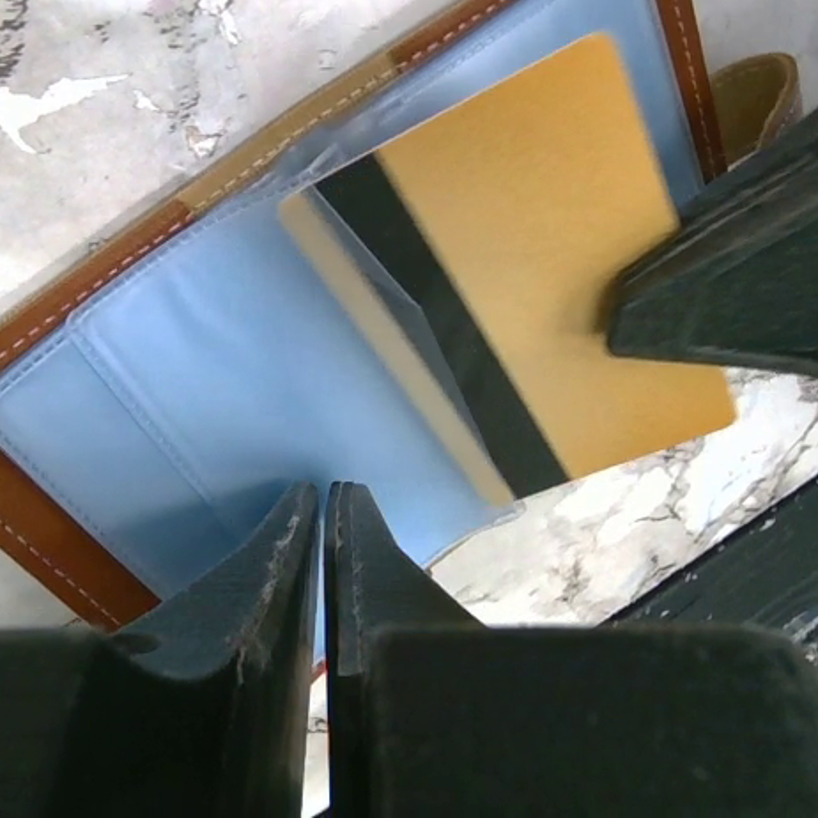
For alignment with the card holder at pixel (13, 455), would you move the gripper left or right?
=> Left.
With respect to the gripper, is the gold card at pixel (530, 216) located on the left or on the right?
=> Right.
